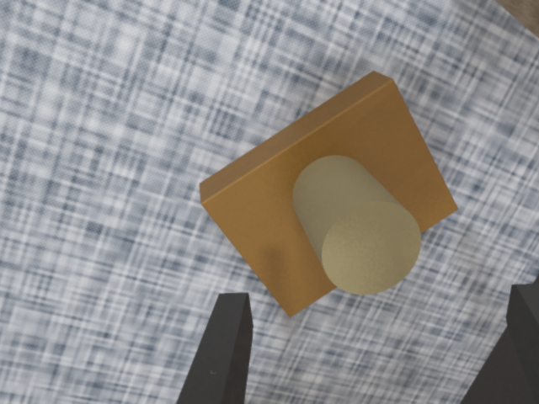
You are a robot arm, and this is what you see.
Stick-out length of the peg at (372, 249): 1.8 inches
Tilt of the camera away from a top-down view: 23 deg
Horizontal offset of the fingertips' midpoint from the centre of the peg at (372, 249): 0.3 inches
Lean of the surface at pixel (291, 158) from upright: 90 deg
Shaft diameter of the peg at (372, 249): 1.2 inches
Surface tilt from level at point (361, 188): 90 deg
